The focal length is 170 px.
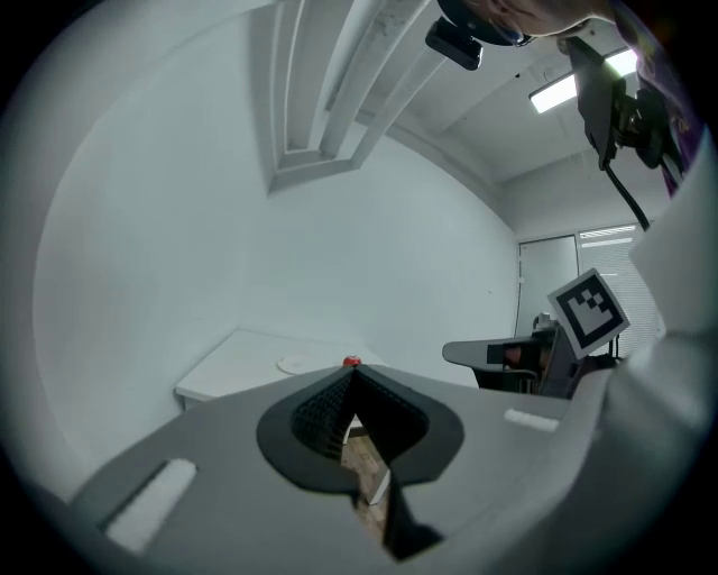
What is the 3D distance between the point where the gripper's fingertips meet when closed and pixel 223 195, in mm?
642

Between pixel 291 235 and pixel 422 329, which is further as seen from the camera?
pixel 422 329

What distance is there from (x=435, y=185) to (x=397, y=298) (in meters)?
1.173

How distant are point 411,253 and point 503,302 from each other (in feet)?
5.432

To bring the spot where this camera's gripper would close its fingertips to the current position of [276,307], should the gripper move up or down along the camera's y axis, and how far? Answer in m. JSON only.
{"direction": "down", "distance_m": 0.066}

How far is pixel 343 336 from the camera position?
1.032 meters

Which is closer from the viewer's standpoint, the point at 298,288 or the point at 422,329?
the point at 298,288

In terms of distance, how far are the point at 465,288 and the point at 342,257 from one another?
122.9 cm

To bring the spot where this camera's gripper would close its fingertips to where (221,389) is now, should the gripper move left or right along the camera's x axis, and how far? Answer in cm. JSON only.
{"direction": "left", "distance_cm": 37.3}

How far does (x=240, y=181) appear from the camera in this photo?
19.72 inches

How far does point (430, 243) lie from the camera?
52.44 inches

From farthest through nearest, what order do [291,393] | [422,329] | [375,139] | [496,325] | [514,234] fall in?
1. [514,234]
2. [496,325]
3. [422,329]
4. [375,139]
5. [291,393]

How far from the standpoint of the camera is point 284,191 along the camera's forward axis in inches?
36.47

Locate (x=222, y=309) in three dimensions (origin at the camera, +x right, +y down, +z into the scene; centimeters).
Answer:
(-57.7, 9.8, 59.9)

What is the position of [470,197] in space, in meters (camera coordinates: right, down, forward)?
(1.302, -1.045, 1.643)

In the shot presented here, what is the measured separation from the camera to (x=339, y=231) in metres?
1.049

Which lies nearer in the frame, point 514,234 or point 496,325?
point 496,325

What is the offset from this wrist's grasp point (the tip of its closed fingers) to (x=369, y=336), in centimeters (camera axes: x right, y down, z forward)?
(6.0, 28.1, 98.7)

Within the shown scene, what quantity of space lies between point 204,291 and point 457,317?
1.746m

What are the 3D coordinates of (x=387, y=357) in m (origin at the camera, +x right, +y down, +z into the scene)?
(0.200, 0.509, 1.141)

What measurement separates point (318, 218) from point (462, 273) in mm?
1378

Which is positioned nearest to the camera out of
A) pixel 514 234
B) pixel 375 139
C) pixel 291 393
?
pixel 291 393

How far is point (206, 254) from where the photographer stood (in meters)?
0.415

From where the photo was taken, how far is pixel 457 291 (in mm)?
1442

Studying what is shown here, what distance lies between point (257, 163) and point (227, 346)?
0.804 metres

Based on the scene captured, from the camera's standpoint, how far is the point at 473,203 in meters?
1.656

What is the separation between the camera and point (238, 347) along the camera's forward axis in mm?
616
